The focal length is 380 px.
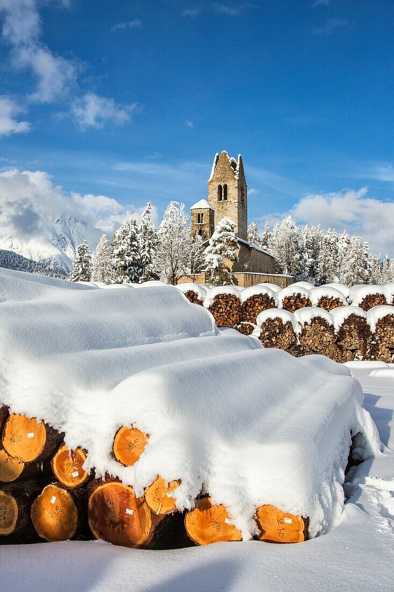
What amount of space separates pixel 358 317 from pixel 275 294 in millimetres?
2052

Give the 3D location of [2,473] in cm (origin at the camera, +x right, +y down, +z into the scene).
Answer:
(-115, 105, 226)

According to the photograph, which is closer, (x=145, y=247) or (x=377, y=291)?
(x=377, y=291)

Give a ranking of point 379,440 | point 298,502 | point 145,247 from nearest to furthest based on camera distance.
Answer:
point 298,502, point 379,440, point 145,247

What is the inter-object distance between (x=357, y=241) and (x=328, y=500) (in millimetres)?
48494

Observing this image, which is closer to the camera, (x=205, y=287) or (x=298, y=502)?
(x=298, y=502)

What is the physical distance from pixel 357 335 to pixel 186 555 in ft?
24.2

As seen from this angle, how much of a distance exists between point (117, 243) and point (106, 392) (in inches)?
1235

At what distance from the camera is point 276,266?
167ft

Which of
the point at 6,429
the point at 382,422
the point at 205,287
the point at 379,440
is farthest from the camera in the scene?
the point at 205,287

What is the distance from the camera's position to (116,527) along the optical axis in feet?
6.86

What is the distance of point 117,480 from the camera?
2.10m

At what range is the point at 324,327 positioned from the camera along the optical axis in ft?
27.9

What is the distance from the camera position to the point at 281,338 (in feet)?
28.5

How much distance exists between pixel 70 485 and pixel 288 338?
7.02 metres

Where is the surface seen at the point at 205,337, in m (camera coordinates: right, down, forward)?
(0.09, 0.45, 4.16)

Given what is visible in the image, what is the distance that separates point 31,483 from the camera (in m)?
2.30

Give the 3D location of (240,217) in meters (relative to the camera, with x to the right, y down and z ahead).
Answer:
(5.44, -9.96, 48.41)

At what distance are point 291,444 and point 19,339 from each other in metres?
1.79

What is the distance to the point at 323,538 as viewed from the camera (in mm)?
1951

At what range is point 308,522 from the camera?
6.36ft

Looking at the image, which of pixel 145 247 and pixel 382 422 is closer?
pixel 382 422

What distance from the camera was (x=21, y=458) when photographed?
87.2 inches
